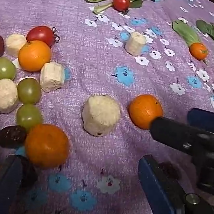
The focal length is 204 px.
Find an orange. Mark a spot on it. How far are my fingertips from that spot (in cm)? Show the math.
Where the fingertips would meet: at (79, 158), depth ≈ 13.1 cm
Orange: at (46, 145), depth ≈ 14.9 cm
Ahead = object depth − fingertip depth = 14.9 − 13.1 = 1.8 cm
Right of the fingertips ≈ -2.5 cm
Down from the fingertips ≈ -0.4 cm
Total distance = √(ahead² + right² + down²) = √(1.8² + (-2.5)² + (-0.4)²) = 3.1 cm
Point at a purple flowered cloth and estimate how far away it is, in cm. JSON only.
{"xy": [90, 47], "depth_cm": 26.5}
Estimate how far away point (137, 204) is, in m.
0.163
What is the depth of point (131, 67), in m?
0.254
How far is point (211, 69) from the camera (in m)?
0.312
